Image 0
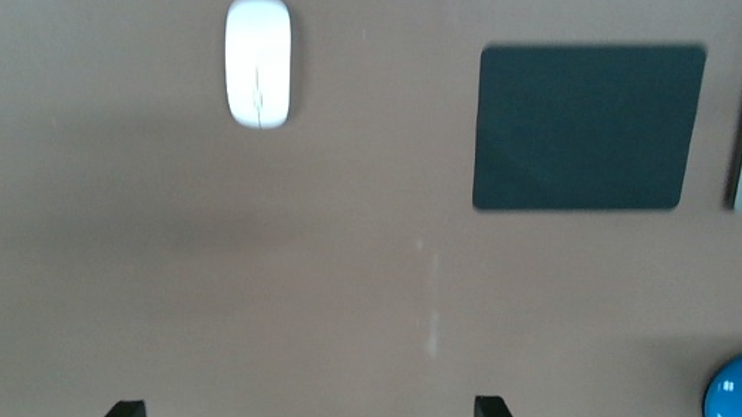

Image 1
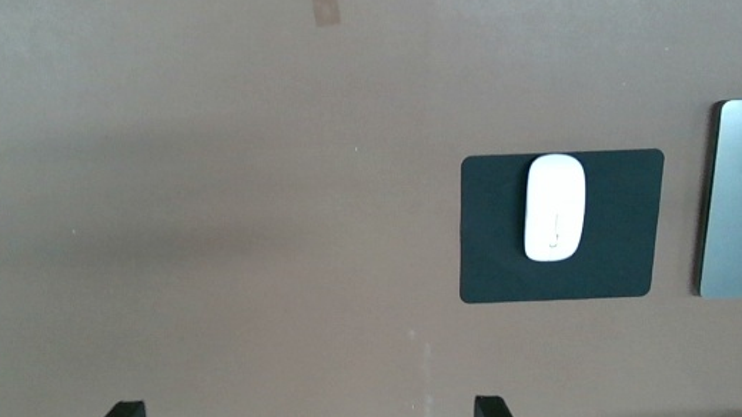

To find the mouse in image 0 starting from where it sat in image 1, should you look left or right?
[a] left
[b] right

a

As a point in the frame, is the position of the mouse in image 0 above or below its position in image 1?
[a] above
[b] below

a

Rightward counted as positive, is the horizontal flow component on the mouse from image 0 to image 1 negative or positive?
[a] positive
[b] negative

a

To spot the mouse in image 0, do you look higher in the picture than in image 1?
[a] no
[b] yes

b

